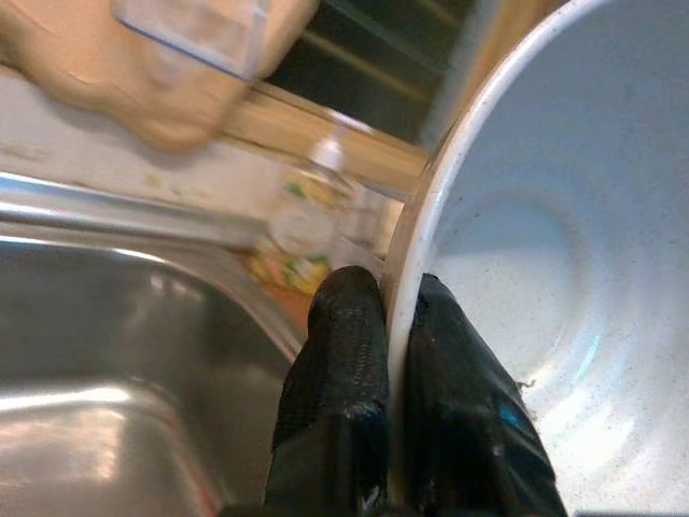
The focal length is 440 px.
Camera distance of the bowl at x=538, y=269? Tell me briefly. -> Estimated at 14.0 centimeters.
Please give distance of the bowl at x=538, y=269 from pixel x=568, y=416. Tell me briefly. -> approx 5.3 centimeters
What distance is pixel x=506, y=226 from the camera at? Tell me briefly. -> 12.9 centimeters from the camera.
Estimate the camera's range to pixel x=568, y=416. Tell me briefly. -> About 14.7 centimeters.
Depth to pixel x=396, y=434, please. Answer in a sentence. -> The camera is 7.1 centimeters from pixel x=396, y=434.
